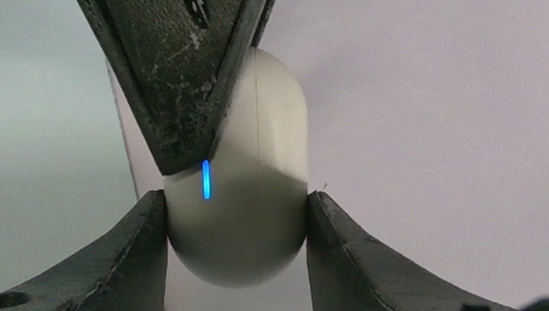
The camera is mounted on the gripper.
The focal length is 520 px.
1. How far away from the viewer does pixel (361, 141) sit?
0.500 m
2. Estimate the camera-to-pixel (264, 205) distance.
0.133 m
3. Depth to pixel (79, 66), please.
0.602 m
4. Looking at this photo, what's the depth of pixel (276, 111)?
0.130 m
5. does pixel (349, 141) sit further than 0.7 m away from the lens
no
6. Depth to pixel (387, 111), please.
0.488 m
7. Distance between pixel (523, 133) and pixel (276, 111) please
0.369 m
